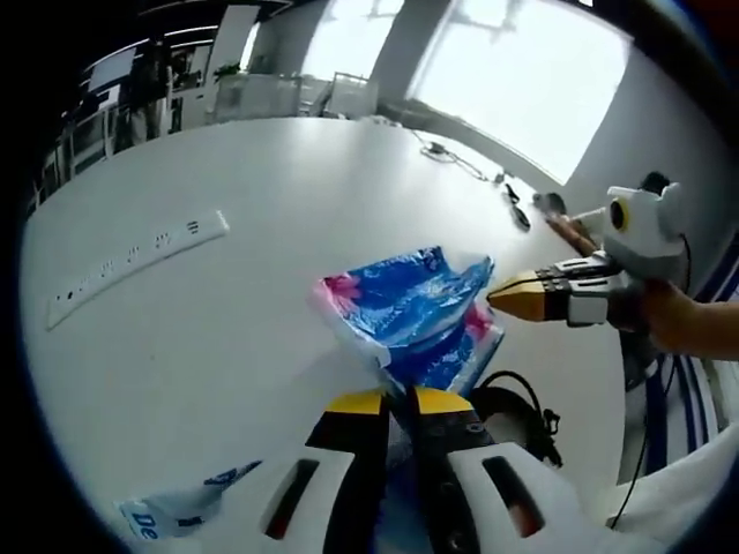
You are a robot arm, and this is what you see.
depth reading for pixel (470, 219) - 448 mm.
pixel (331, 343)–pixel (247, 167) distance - 346 mm.
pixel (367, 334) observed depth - 121 mm.
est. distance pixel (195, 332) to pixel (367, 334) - 140 mm.
